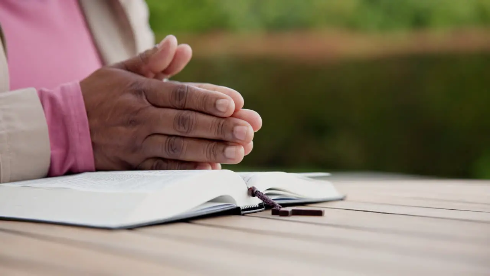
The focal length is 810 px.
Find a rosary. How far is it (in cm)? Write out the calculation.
Pixel: (280, 209)
Edges: (248, 194), (323, 214)
Span in the image = √((323 − 248)² + (214 − 194)²) = 78 px
True span ≈ 7.5 cm
Depth = focal length × true span / span in the image = 810 × 7.5 / 78 = 77.9 cm
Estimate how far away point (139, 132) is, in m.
0.925
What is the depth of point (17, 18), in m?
1.083
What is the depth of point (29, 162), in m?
0.889
